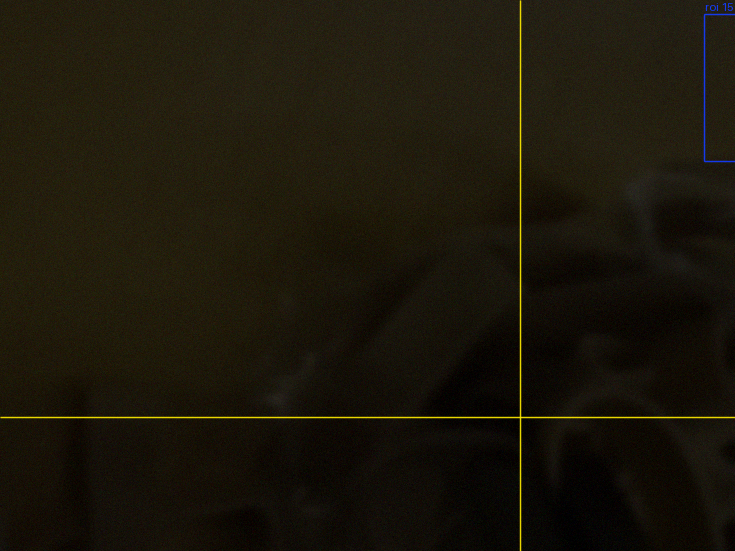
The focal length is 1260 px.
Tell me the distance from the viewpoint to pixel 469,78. About 0.236 m.
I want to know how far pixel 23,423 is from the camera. Approximately 0.226 m.
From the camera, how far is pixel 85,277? It's about 0.223 m away.
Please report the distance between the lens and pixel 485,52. Somewhere near 0.236 m.
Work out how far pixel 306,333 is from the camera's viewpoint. It's about 0.236 m away.
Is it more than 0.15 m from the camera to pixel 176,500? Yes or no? Yes.
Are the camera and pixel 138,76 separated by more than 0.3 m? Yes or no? No.
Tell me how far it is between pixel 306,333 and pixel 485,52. I'd say 0.061 m.
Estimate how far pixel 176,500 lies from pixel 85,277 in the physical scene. Roughly 0.048 m.
